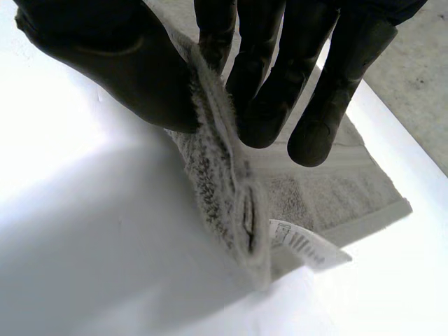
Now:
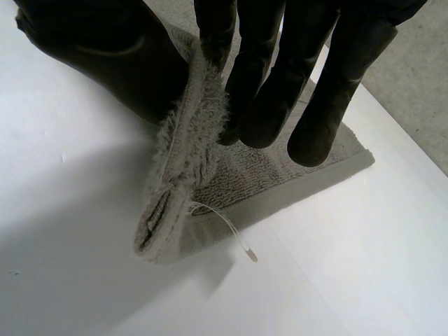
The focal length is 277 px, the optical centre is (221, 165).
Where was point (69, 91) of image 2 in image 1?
[126, 144]
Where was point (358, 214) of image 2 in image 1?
[397, 272]
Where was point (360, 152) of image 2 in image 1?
[397, 200]
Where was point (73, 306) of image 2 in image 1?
out of view
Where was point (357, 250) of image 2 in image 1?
[397, 315]
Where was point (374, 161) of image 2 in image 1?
[411, 210]
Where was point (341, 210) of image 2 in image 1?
[380, 267]
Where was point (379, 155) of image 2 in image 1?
[416, 202]
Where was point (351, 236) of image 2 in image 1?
[390, 298]
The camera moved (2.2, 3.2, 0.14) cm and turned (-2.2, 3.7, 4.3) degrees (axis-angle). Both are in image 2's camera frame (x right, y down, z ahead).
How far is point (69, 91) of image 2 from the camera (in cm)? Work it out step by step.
In image 1: (126, 144)
Lens distortion: small
Corrected for the turn = (126, 144) rotated by (2.2, -3.7, -4.3) degrees = (103, 141)
Shift in y = 141 − 91 = 50 px
Pixels from centre = 141 − 165 = -24 px
Depth = (focal length × move down − pixels from centre × move ahead) ÷ shift = (277 × 3.2 − (-24) × 0.14) ÷ 50 = (886.4 − (-3.36)) ÷ 50 = 889.76 ÷ 50 = 17.8 cm
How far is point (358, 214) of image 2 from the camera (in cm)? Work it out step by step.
In image 1: (397, 272)
Lens distortion: small
Corrected for the turn = (397, 272) rotated by (2.2, -3.7, -4.3) degrees = (377, 244)
Shift in y = 244 − 214 = 30 px
Pixels from centre = 244 − 165 = 79 px
Depth = (focal length × move down − pixels from centre × move ahead) ÷ shift = (277 × 3.2 − 79 × 0.14) ÷ 30 = (886.4 − 11.06) ÷ 30 = 875.34 ÷ 30 = 29.2 cm
